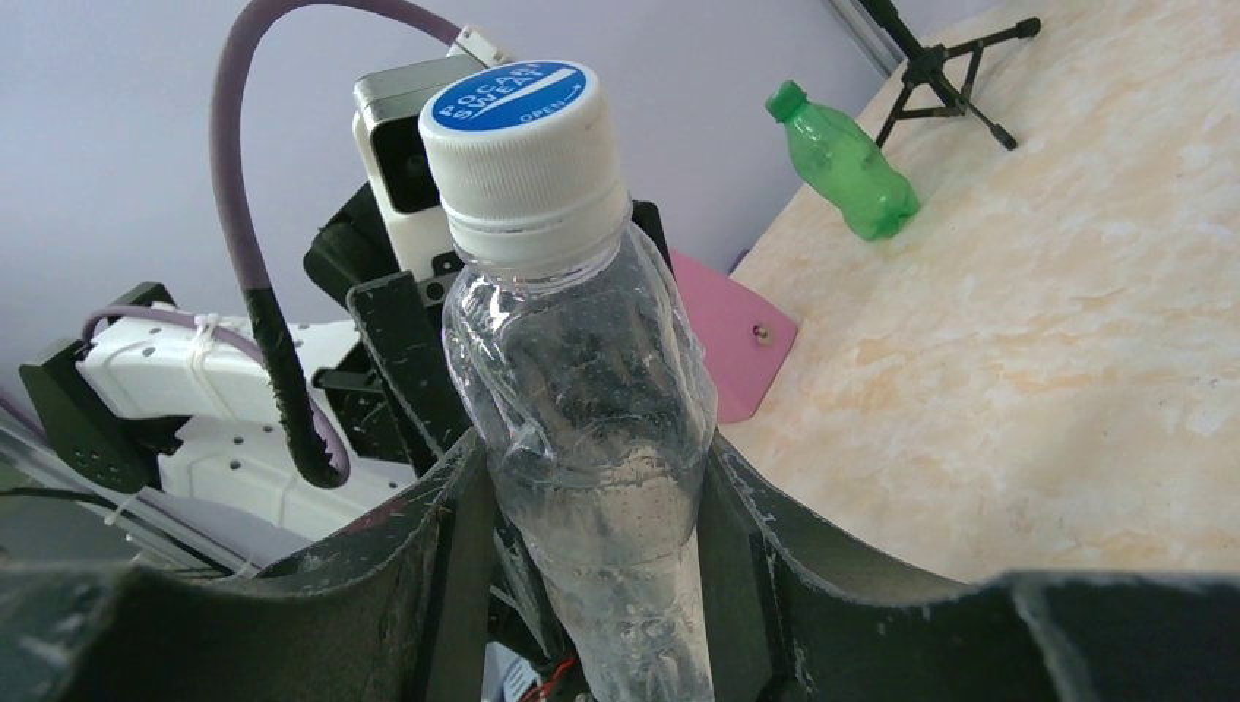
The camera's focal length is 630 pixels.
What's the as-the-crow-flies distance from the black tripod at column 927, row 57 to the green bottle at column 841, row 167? 6 in
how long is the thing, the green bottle 6 in
